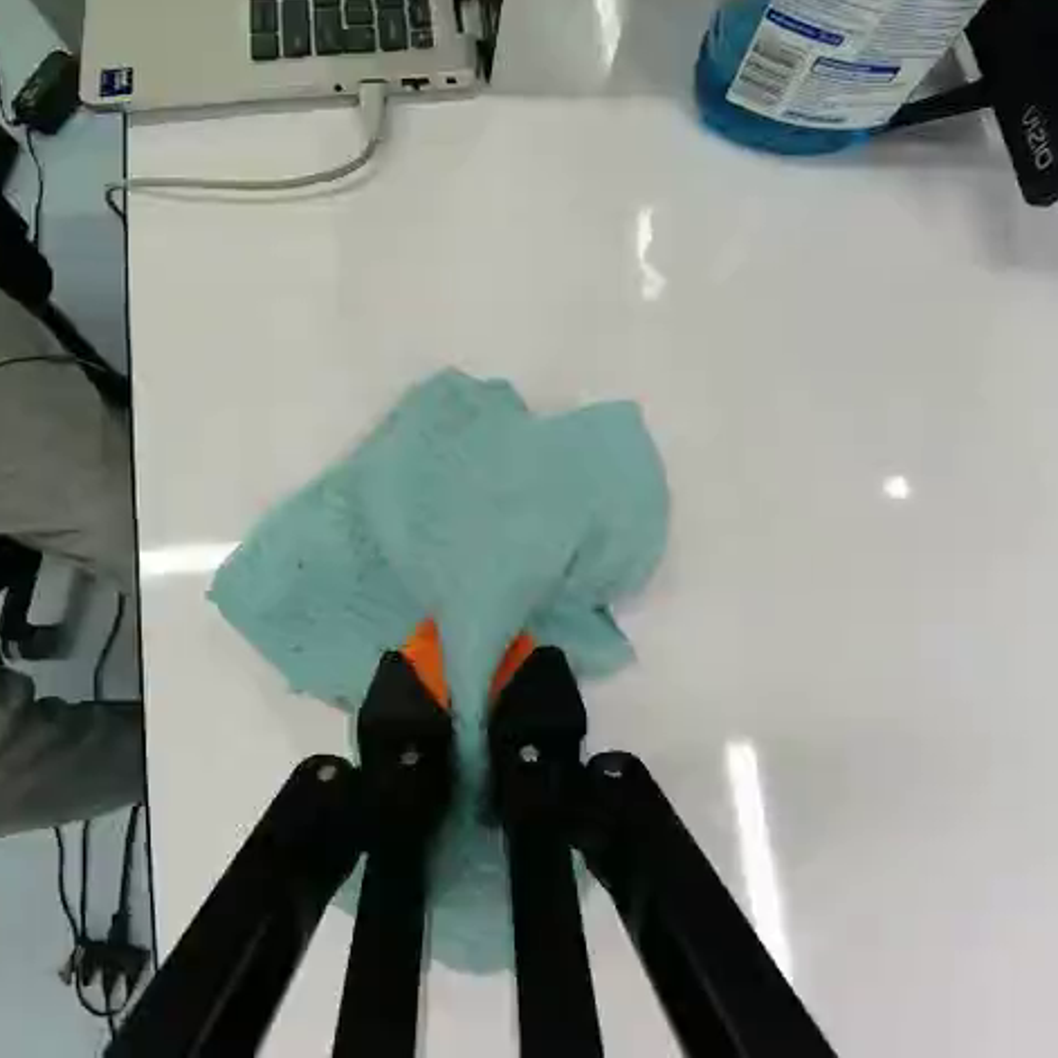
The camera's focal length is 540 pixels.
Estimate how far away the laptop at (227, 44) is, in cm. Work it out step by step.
Real size ≈ 21.7 cm
Endpoints: (84, 44), (477, 44)
Size in the image = 477 - 84 = 393 px
Depth = focal length × real size / size in the image = 540 × 21.7 / 393 = 29.8 cm
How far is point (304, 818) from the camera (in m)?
0.112
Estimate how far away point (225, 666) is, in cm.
25.0
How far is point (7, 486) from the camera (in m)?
0.454
